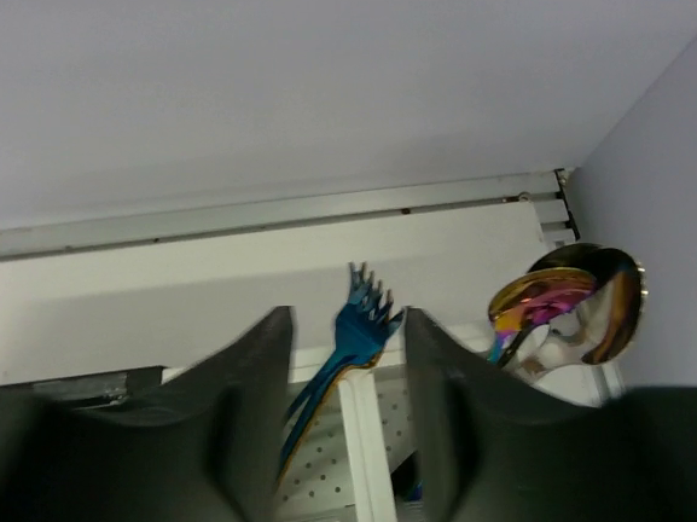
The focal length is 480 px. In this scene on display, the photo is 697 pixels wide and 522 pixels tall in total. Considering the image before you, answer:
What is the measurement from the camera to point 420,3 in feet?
0.802

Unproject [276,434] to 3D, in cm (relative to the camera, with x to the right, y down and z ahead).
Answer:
(-1.7, 4.1, 11.3)

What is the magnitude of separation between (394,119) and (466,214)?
11.8 centimetres

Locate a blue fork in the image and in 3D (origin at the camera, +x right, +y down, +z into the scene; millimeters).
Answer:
(362, 323), at (6, 26, 203)

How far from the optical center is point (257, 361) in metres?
0.097

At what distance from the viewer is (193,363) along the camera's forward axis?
14.33 inches

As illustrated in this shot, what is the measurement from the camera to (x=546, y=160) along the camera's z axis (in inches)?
16.60

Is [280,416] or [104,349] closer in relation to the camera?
[280,416]

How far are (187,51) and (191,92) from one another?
1.33 inches

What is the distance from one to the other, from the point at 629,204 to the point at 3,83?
43.3cm

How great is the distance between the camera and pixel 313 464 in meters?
0.321

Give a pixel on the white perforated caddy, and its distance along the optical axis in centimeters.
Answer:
(320, 483), 31.8 centimeters

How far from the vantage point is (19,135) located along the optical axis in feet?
0.988

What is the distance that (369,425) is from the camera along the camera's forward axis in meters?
0.228

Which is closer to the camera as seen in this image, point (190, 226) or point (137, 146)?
point (137, 146)

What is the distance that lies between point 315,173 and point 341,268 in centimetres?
8.2

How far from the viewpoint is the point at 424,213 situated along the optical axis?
0.411m

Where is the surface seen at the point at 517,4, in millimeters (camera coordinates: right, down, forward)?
(92, -139, 252)
